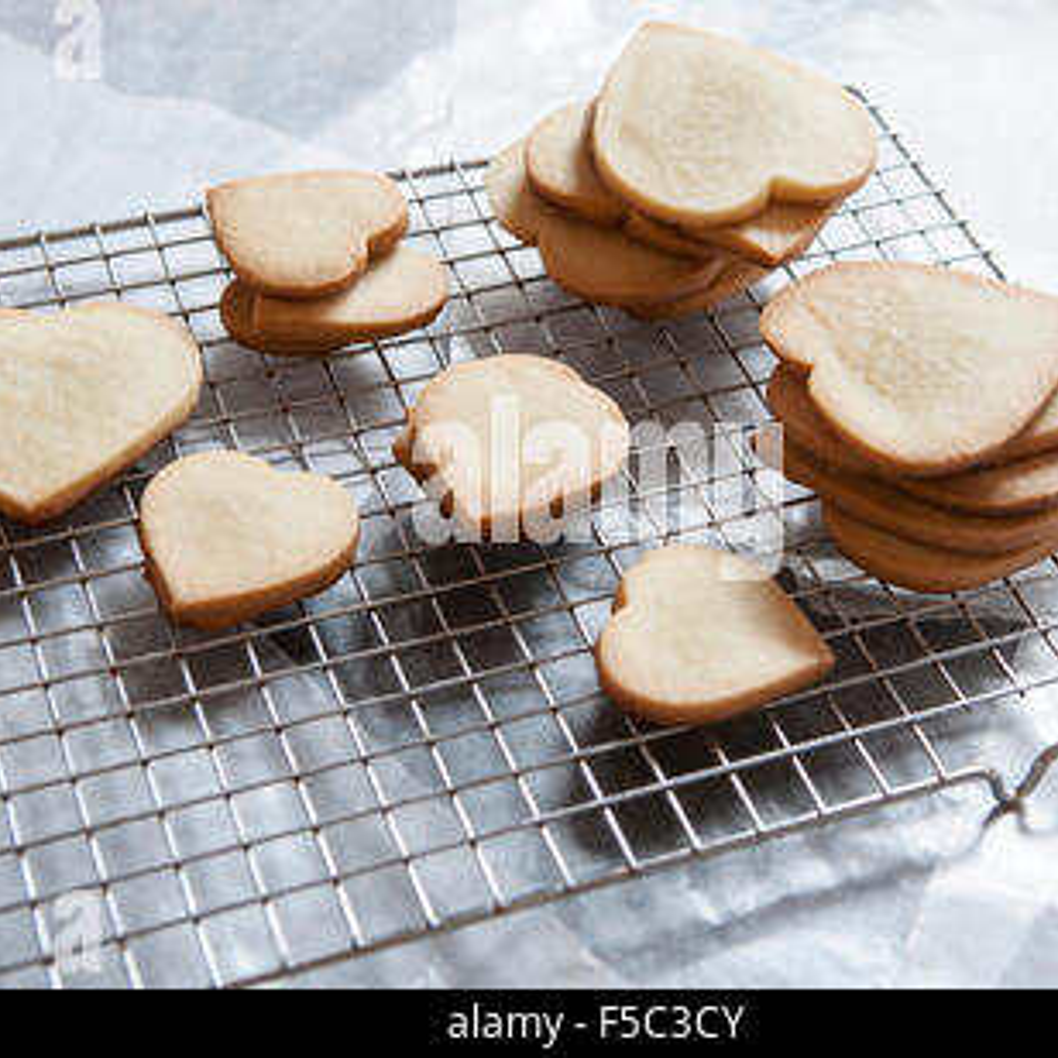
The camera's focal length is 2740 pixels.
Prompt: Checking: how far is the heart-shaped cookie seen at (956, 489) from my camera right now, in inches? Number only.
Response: 22.8

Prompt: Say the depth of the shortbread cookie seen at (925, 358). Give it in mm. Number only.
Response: 595

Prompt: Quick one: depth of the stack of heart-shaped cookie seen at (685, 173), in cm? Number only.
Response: 62.8

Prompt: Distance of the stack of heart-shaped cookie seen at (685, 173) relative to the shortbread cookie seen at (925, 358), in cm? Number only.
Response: 7.5

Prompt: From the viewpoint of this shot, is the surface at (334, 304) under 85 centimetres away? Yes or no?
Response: yes

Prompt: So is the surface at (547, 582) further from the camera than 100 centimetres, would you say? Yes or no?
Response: no

